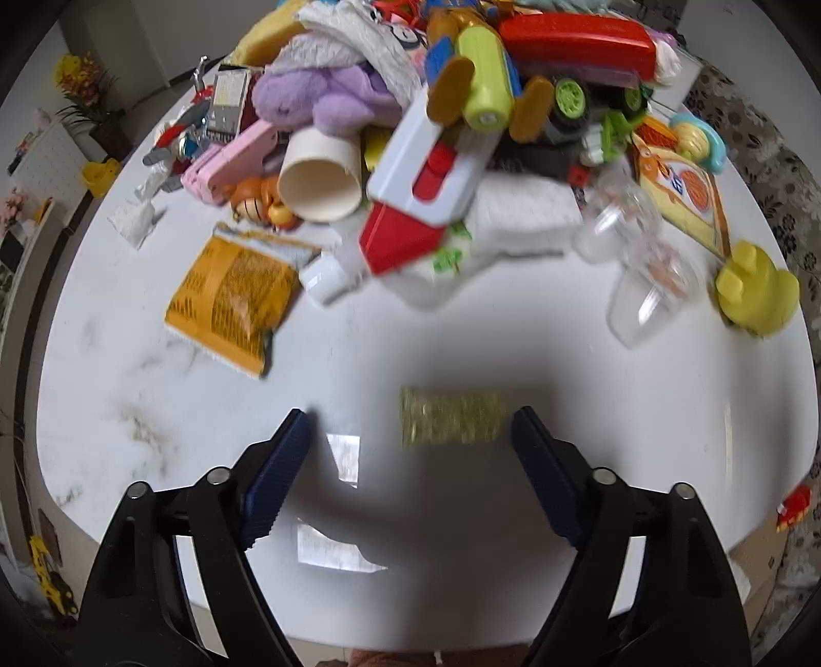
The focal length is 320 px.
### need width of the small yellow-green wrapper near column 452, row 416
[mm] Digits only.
20

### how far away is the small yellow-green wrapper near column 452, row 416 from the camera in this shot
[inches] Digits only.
4.7

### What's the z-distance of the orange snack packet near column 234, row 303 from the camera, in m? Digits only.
0.118

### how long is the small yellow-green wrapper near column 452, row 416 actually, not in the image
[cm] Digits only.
4.1

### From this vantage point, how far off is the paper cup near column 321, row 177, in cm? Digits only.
12.4

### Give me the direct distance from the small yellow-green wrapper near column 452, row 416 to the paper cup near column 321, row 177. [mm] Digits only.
116

